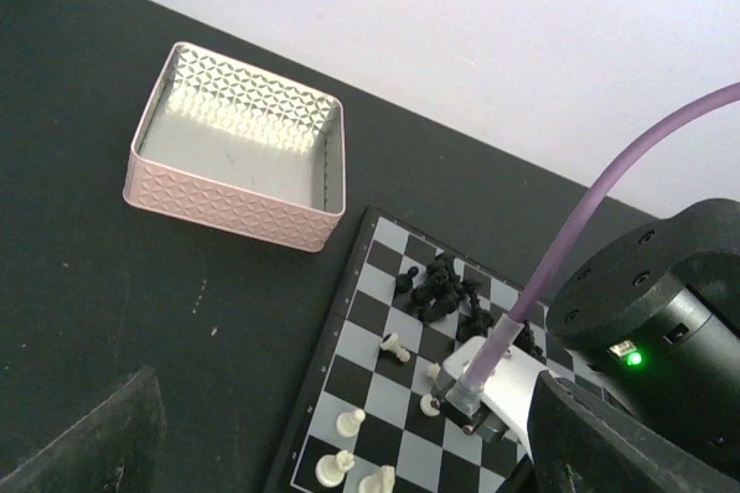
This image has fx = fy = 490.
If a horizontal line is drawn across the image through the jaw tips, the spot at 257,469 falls below it.
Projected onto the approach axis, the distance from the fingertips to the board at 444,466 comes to 15.9 cm.
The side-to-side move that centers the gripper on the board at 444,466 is 6.5 cm right.
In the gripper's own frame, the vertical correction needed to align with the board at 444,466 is 21.5 cm down.
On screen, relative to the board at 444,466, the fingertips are higher.
